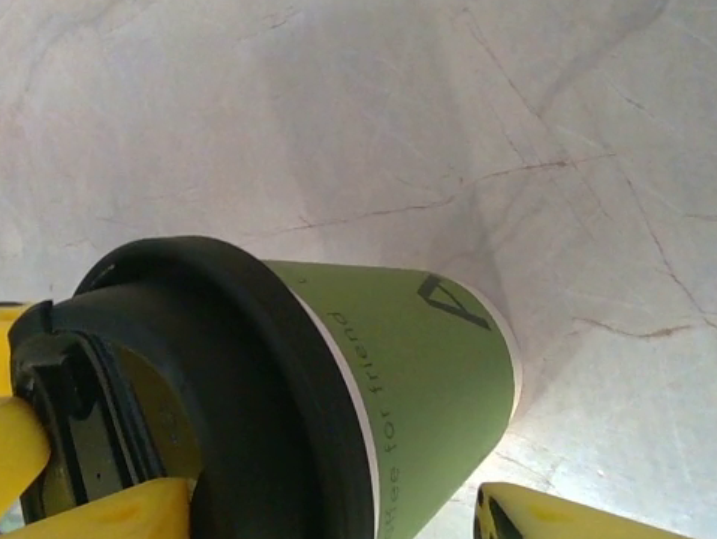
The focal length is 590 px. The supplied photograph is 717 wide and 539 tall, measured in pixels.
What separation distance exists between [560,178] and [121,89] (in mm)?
228

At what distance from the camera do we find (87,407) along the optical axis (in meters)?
0.107

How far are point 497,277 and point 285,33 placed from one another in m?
0.127

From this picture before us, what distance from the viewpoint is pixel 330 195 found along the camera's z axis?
0.731 feet

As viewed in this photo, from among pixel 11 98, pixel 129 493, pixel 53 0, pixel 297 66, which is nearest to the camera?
pixel 129 493

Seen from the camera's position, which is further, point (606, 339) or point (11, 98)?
point (11, 98)

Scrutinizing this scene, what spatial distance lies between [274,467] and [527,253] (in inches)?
4.69

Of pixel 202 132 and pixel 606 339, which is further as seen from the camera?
pixel 202 132

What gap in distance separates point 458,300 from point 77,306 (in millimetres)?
99

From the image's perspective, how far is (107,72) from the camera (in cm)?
30.5

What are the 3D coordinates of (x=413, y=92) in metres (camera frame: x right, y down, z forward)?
(0.018, -0.059, 0.200)

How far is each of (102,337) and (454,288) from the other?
0.102 m

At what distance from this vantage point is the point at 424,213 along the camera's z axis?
0.200m

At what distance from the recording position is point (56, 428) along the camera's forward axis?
11.2cm

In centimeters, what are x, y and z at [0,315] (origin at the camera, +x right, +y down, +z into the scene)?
(-10.6, 1.3, 16.8)

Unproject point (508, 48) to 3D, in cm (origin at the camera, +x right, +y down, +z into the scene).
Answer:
(4.4, -6.6, 18.0)

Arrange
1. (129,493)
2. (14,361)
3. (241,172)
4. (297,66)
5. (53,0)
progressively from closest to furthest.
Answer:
(129,493), (14,361), (297,66), (241,172), (53,0)

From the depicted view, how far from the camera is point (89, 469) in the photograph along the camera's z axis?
110mm

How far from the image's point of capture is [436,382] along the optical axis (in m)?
0.124

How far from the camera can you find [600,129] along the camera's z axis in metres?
0.166

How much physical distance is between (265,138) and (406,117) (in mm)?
66

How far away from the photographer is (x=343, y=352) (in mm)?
101

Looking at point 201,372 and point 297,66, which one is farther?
point 297,66
